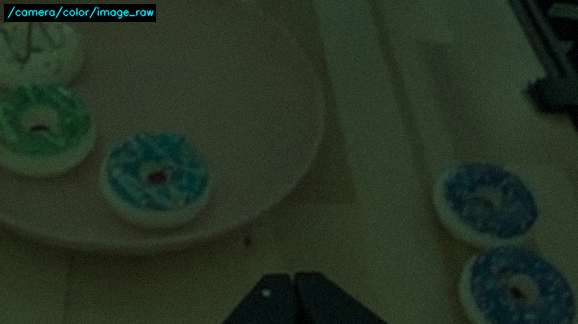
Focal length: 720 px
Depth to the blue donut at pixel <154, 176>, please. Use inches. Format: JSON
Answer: {"estimate_in": 12.5}
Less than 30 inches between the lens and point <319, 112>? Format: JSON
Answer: {"estimate": true}
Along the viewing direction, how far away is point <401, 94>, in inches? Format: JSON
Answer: {"estimate_in": 16.5}
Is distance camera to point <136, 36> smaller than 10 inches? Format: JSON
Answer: {"estimate": false}
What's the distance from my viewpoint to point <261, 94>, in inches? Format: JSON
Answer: {"estimate_in": 14.8}
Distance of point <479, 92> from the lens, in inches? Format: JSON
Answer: {"estimate_in": 17.2}
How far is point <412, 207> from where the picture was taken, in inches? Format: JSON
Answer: {"estimate_in": 14.1}
